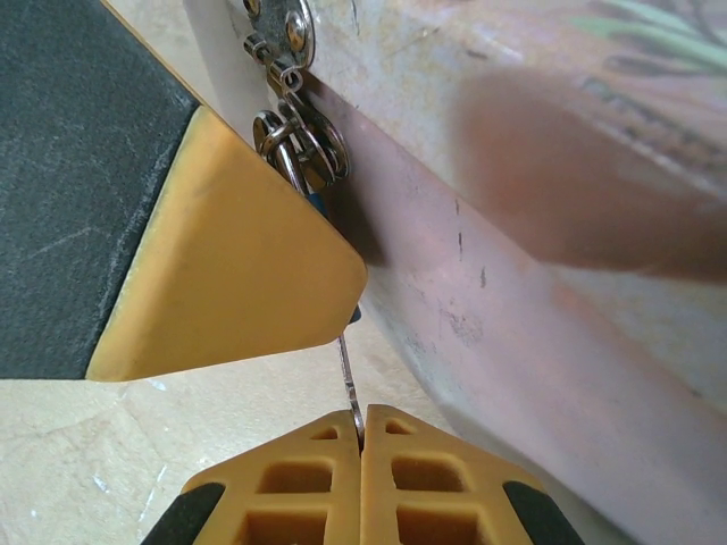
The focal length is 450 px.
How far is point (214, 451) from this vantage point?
184mm

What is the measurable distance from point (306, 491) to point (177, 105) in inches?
2.44

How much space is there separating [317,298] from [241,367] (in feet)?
0.43

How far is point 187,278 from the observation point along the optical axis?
59 mm

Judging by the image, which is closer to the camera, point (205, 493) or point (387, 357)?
point (205, 493)

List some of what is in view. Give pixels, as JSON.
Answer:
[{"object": "thin metal key", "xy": [347, 369]}]

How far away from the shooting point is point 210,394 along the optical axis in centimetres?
19.6

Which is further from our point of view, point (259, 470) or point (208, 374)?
point (208, 374)

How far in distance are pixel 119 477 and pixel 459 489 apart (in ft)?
0.60

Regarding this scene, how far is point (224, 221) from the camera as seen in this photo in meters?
0.06

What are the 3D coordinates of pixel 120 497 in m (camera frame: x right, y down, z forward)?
(-0.103, 0.098, 0.190)

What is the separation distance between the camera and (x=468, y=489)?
6.3 cm

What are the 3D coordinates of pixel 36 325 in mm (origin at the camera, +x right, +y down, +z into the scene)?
(-41, 7, 56)

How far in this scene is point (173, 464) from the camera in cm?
18.8

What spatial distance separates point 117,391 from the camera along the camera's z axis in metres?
0.21

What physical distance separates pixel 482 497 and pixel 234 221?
1.97 inches

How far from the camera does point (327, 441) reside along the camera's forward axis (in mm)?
76

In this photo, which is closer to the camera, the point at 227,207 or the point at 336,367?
the point at 227,207
